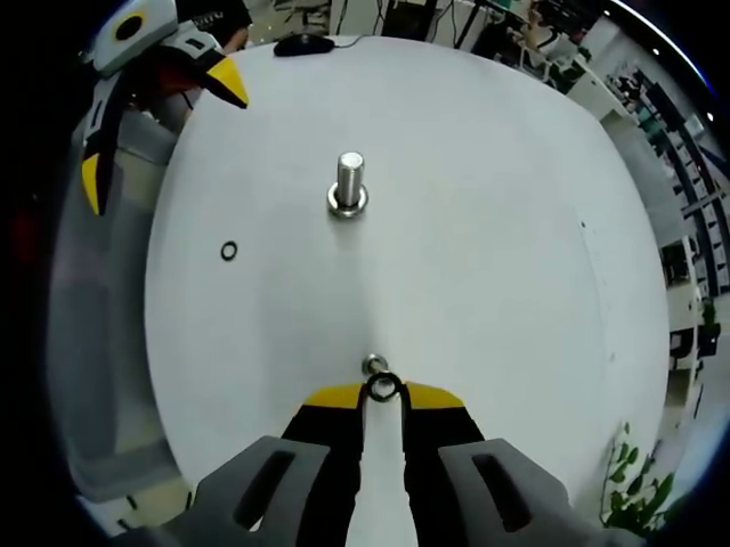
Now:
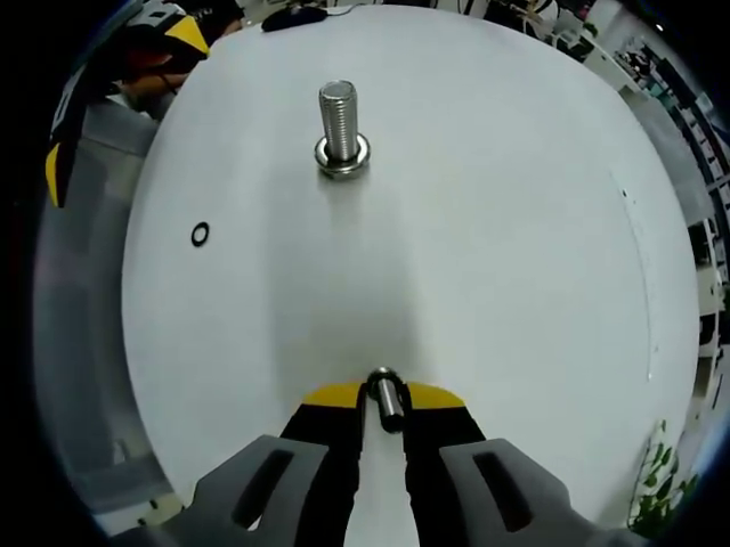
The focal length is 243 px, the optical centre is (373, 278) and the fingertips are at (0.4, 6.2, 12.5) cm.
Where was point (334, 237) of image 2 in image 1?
[341, 266]
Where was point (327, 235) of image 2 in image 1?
[335, 264]
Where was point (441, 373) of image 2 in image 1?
[424, 371]
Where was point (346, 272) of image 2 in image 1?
[349, 292]
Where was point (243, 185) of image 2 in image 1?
[265, 212]
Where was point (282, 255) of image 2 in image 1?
[299, 275]
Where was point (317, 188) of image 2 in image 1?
[327, 223]
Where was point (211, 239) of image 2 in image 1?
[237, 257]
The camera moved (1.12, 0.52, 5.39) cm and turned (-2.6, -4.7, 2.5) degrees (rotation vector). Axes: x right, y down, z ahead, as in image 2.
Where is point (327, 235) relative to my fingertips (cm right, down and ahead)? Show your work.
In image 1: (335, 264)
Lens distortion: small
Without the rotation = (335, 264) rotated by (2.6, 4.7, -2.5) degrees = (354, 254)
Disparity in x = 354 - 327 = 27 px
Pixels from centre = 354 - 373 = -19 px
Depth = (focal length · move right - pixels from centre · move ahead) / disparity = (243 · 1.12 - (-19) · 5.39) / 27 = (272.16 - (-102.41)) / 27 = 374.57 / 27 = 13.9 cm
Right of the camera = (x - centre x) · depth / focal length = (327 - 373) · 13.9 / 243 = -2.6 cm
Down from the camera = (y - centre y) · depth / focal length = (235 - 278) · 13.9 / 243 = -2.5 cm
From the fingertips = (right, down, depth) - fingertips = (-2.6, -2.5, 13.9) - (0.4, 6.2, 12.5) = (-3.0, -8.7, 1.4) cm
Is that point where the fingertips would close? no
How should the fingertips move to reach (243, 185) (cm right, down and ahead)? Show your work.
In image 1: (265, 212)
Lens distortion: too large to triangulate
Estimated depth ≈ 14.9 cm
Right of the camera ≈ -9.5 cm
Down from the camera ≈ -6.8 cm
From the fingertips = (right, down, depth) - fingertips = (-9.5, -6.8, 14.9) - (0.4, 6.2, 12.5) = (-9.9, -13.0, 2.4) cm
Is that point where the fingertips would close? no
